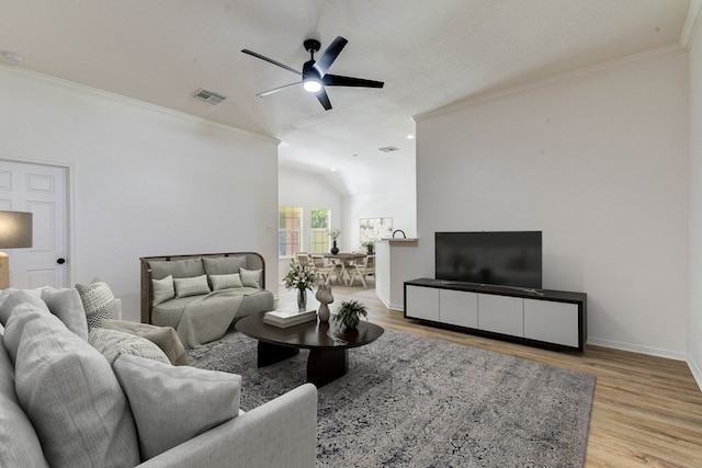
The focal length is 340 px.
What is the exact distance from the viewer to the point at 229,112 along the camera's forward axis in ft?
15.9

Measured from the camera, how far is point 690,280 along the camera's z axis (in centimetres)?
304

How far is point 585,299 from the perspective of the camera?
336 centimetres

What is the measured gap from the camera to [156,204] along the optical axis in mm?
4605

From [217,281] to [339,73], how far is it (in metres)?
2.91

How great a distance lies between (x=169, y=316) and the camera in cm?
349

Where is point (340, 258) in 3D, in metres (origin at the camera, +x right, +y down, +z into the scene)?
(-0.24, 0.55, 7.62)

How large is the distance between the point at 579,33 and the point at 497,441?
3.34 meters

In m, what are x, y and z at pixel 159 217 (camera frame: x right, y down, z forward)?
(-2.64, -0.23, 4.63)

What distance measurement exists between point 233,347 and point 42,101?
3.43 meters

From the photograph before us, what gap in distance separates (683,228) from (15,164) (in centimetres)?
673

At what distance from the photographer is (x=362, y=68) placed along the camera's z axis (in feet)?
11.7

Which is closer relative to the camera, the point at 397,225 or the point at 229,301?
the point at 229,301

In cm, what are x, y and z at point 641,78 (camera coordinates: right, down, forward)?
(287, -154, 332)

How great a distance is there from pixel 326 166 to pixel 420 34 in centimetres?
571

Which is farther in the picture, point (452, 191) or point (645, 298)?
point (452, 191)

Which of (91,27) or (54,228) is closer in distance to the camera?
(91,27)

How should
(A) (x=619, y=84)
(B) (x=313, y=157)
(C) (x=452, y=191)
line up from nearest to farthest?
(A) (x=619, y=84)
(C) (x=452, y=191)
(B) (x=313, y=157)

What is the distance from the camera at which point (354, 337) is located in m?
2.64

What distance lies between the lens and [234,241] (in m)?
5.54

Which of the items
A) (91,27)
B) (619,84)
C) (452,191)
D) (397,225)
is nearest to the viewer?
(91,27)

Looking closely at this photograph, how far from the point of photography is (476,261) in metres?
4.02

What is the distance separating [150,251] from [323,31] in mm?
3569
